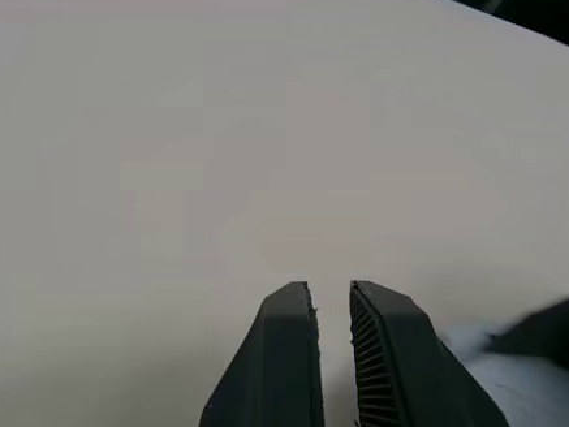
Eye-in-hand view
[request] Estimate the camera's range to the point at (x=524, y=363).
1) 16.7 inches
2) 5.6 inches
3) 9.7 inches
4) 28.7 inches
[reply] 2)
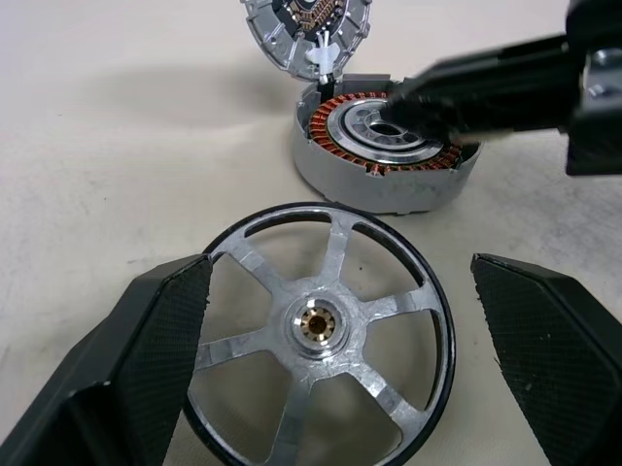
[request] Estimate the camera's range to the point at (x=103, y=290).
1) 9.7 inches
2) 5.7 inches
3) 3.4 inches
4) 16.4 inches
[reply] 2)
